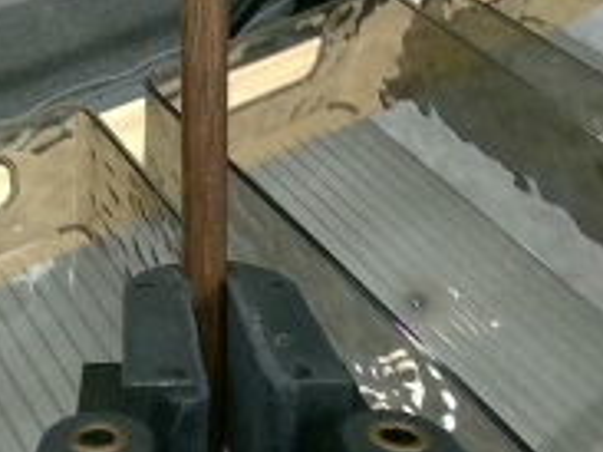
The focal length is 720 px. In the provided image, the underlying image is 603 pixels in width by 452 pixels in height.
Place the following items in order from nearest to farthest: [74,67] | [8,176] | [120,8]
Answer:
[8,176] < [74,67] < [120,8]

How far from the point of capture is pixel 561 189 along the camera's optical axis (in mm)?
368

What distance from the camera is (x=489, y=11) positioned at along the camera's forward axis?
0.41 m

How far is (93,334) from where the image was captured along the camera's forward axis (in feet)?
0.99

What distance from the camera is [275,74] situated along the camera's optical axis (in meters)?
0.38

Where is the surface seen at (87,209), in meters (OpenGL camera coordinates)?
(-0.101, 0.008, -0.328)

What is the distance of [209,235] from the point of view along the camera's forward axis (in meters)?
0.09

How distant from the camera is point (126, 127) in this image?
32.4 cm

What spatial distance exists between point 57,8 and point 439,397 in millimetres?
1550

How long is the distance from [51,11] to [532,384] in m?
1.49

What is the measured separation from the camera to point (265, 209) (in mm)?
279

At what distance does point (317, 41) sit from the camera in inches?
15.16

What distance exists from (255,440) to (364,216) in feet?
1.02

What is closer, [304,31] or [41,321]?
[41,321]

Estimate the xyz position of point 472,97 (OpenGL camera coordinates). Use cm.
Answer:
(8.1, 6.3, -38.6)

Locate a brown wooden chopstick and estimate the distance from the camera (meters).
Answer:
[205, 77], 0.091 meters

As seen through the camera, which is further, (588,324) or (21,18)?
(21,18)

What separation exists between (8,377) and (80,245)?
0.08 metres
